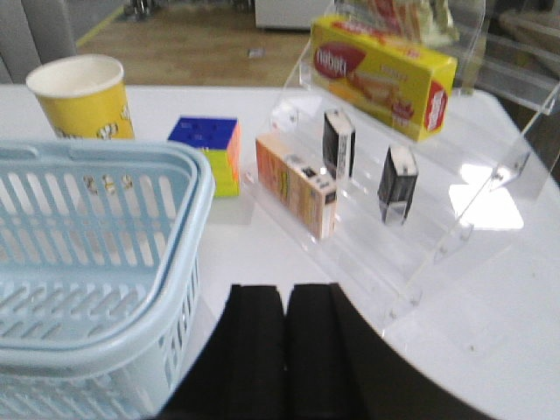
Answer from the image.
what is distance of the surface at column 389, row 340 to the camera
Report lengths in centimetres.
45.5 cm

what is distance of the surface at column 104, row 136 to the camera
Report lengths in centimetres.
57.3 cm

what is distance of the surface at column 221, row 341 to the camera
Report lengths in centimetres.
9.0 cm

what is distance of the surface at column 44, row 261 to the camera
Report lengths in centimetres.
50.5 cm

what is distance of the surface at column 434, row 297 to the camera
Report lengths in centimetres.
49.5 cm

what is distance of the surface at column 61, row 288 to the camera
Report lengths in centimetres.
50.5 cm

